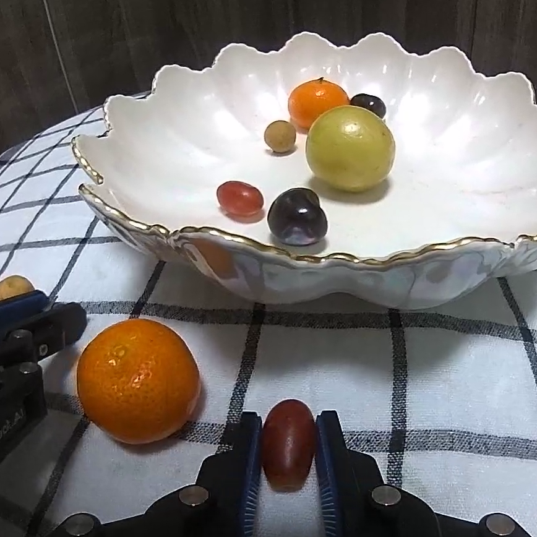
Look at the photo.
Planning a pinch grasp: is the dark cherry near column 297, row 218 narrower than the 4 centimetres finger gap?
Yep.
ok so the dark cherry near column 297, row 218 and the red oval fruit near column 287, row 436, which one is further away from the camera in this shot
The dark cherry.
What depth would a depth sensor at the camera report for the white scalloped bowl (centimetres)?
19.7 centimetres.
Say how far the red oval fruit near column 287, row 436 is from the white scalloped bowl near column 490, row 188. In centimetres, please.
18.7 centimetres.
